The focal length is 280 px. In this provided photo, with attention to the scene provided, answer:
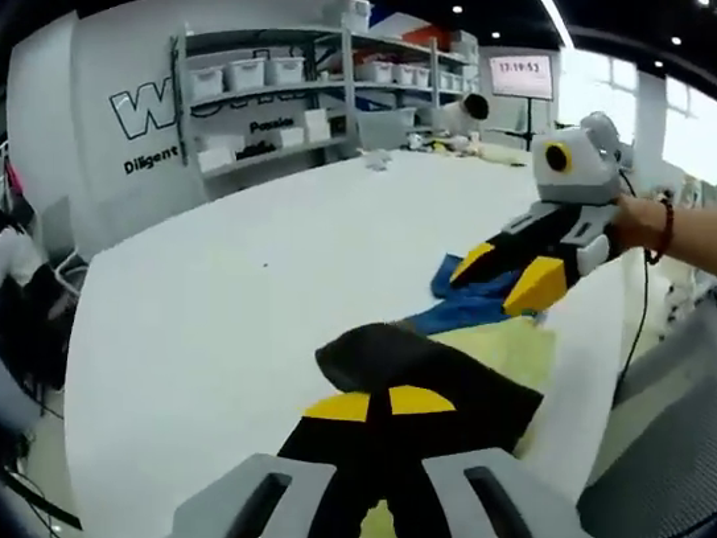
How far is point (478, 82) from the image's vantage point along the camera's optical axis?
3.889 m

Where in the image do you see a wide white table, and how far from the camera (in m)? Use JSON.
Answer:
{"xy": [244, 288], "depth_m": 0.457}

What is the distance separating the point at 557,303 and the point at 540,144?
0.950 feet

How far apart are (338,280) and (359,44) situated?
3200 mm

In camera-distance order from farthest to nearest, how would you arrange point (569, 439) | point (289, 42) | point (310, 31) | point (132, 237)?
point (289, 42) → point (310, 31) → point (132, 237) → point (569, 439)

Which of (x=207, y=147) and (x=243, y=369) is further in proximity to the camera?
(x=207, y=147)

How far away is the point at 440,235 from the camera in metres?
0.572

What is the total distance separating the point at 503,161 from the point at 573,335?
45.19 inches

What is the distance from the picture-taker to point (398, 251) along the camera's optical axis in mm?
527

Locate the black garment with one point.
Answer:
(406, 357)

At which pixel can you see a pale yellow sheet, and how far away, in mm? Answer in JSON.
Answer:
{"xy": [512, 349], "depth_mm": 303}

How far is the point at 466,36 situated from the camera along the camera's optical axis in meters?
3.481

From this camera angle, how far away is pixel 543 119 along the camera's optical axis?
3478 mm

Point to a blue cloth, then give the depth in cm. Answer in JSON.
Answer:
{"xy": [466, 311], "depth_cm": 35.8}

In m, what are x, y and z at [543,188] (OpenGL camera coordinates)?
(0.171, 0.074, -0.211)

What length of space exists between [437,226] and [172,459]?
2.094 feet

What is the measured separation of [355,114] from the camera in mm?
2347

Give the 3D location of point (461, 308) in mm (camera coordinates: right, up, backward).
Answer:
(140, -55, -363)

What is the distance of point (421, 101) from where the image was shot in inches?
144.28

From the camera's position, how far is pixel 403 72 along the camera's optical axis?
264.4 cm

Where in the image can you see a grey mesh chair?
[680,421]

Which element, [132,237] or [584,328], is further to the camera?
[132,237]
